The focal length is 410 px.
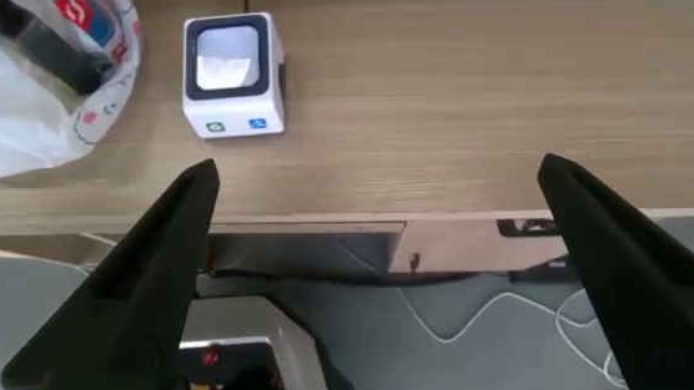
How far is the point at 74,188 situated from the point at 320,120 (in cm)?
27.5

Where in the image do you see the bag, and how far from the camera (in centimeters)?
(21, 106), 39.8 centimeters

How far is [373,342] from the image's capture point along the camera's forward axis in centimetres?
106.6

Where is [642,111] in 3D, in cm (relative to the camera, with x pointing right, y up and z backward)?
(33.0, 9.4, -45.5)

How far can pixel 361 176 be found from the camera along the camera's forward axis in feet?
1.429

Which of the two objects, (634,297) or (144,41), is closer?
(634,297)

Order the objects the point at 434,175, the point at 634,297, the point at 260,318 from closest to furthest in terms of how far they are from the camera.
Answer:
the point at 634,297 < the point at 434,175 < the point at 260,318

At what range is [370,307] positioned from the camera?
109.0 cm

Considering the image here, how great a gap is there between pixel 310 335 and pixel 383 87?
0.728m

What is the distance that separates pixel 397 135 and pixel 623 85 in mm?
268

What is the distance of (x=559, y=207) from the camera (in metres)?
0.112

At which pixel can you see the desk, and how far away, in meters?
(471, 94), 0.464 meters

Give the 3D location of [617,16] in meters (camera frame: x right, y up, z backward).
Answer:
(0.329, 0.217, -0.493)

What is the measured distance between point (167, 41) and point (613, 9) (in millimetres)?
545

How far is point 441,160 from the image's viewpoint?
1.444 ft

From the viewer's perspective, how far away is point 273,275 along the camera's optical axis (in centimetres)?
111.1

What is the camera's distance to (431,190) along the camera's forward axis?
43.0cm

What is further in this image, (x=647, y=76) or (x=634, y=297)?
(x=647, y=76)

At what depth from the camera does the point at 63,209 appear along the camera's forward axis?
1.405 feet

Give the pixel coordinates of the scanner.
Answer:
[234,75]
